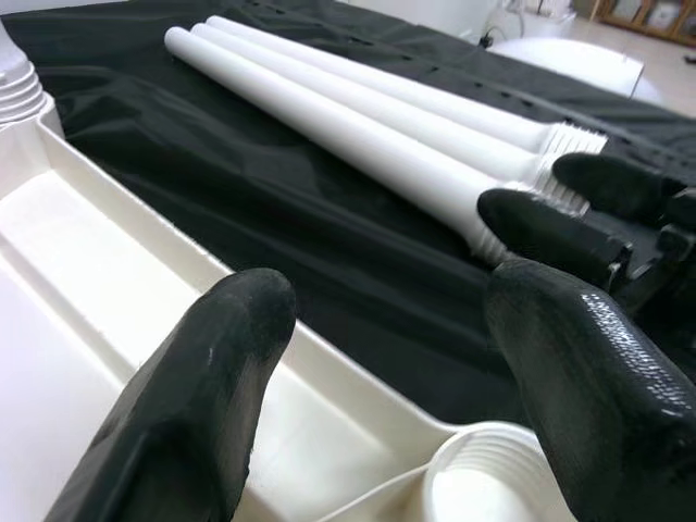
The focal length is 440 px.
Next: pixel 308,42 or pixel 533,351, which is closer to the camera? pixel 533,351
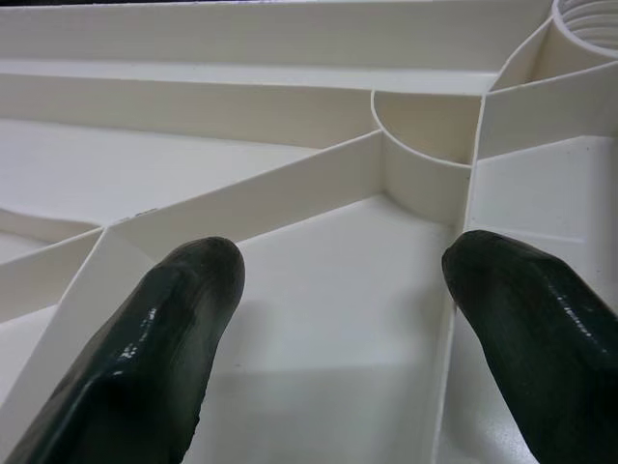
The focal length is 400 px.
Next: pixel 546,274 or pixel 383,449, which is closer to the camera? pixel 546,274
